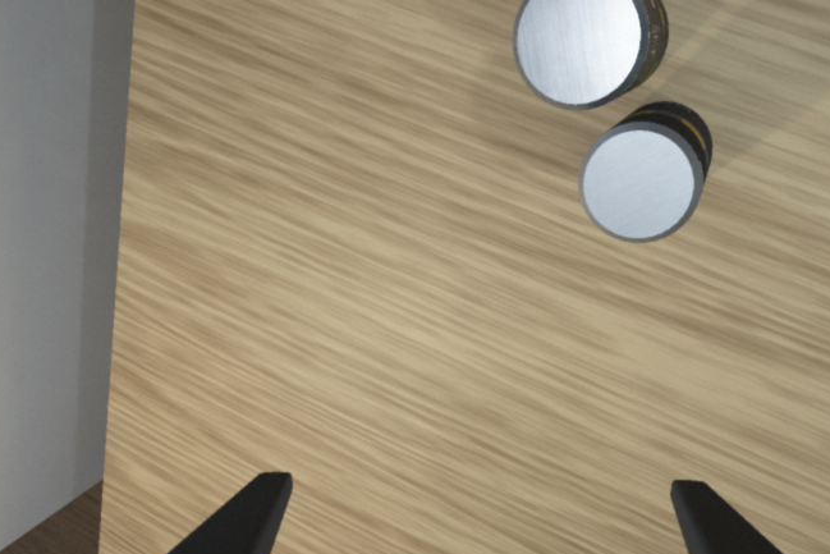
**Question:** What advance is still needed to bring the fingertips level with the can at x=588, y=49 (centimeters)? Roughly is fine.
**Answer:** 31 centimetres

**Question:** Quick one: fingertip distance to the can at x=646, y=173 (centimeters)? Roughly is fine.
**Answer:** 29 centimetres

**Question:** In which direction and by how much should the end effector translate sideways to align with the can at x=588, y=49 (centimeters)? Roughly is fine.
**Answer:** Right 5 centimetres

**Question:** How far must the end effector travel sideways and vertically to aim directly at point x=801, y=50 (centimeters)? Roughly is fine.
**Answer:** Right 19 centimetres; up 4 centimetres

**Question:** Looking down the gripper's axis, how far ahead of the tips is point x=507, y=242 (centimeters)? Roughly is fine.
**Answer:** 43 centimetres

